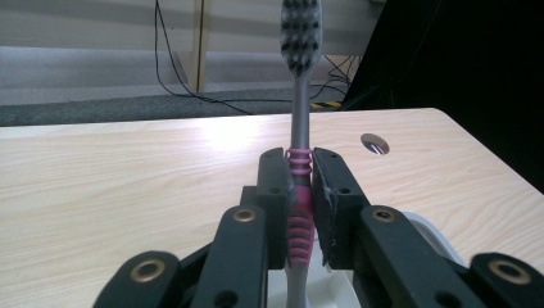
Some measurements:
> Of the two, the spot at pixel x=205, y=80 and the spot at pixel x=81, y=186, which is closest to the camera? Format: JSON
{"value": "spot at pixel x=81, y=186"}
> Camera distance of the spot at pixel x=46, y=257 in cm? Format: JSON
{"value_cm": 22.8}
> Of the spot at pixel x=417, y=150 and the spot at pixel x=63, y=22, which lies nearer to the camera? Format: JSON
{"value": "spot at pixel x=417, y=150"}
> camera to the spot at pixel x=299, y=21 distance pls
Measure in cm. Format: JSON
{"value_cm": 9.0}
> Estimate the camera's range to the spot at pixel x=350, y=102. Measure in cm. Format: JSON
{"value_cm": 149.5}
